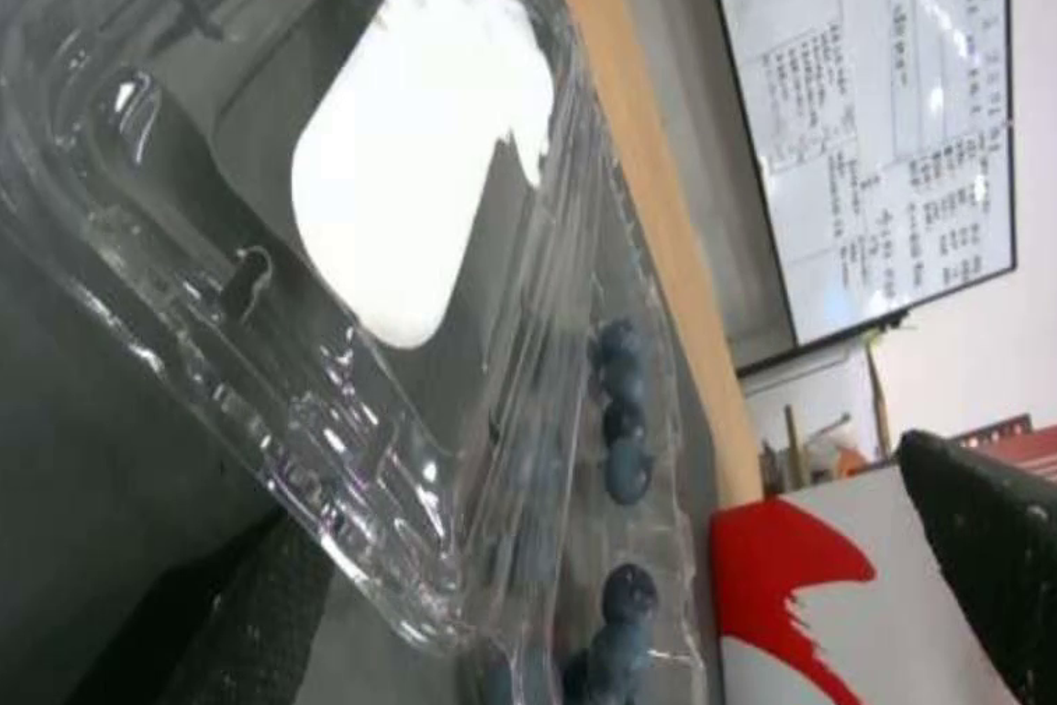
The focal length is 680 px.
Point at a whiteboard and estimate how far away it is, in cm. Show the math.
Position in the image: (865, 17)
Opposite edges: (749, 128), (1008, 121)
Span in pixels = √((1008 - 749)² + (128 - 121)²) = 259 px
Real span ≈ 92.1 cm
Depth = focal length × real span / span in pixels = 680 × 92.1 / 259 = 241.8 cm
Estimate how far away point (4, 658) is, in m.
0.07
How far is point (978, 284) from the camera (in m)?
2.82
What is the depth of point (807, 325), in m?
3.09
